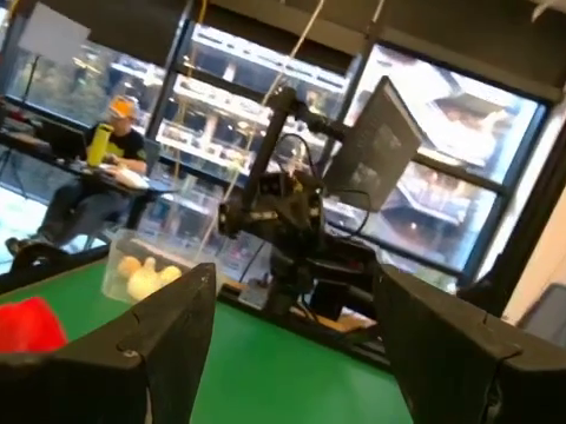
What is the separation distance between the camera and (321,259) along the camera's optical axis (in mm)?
760

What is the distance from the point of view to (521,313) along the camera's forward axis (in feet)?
8.72

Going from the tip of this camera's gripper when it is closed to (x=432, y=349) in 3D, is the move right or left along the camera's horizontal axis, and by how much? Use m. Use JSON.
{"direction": "right", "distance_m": 0.027}

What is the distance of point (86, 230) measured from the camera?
8.564 feet

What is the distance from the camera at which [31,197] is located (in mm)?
3408

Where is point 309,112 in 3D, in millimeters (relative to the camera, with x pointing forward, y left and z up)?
(1211, -81, 313)

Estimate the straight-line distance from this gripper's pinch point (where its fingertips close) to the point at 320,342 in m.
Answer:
0.69

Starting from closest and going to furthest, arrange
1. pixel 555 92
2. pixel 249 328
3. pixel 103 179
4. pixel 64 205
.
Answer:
pixel 249 328 → pixel 103 179 → pixel 64 205 → pixel 555 92

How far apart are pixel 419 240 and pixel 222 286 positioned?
3.13m

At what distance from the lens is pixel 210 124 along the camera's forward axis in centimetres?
357.7

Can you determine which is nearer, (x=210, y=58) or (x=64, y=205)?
(x=64, y=205)

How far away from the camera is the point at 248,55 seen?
11.436 feet

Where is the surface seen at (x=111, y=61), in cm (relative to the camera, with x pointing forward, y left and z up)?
(337.8, 156.6, 137.0)

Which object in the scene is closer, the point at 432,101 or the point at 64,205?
the point at 64,205

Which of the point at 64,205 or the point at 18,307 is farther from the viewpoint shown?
the point at 64,205

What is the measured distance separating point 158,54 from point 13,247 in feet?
6.85

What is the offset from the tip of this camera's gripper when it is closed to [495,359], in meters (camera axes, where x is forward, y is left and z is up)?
(-0.049, -0.030, -0.003)

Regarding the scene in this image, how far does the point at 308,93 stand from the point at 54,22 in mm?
2202

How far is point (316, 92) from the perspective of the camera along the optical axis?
11.478 feet

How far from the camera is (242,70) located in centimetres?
351.3

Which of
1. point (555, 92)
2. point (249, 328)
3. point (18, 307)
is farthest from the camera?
point (555, 92)

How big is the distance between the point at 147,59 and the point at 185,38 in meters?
0.40

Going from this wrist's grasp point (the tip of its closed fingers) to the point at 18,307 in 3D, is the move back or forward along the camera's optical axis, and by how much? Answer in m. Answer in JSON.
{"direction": "forward", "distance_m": 0.134}

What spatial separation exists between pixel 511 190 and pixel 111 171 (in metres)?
3.23

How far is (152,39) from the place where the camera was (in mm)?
3336

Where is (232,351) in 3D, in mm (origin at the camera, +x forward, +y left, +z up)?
(589, 79, -219)

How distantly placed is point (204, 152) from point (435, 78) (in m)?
2.17
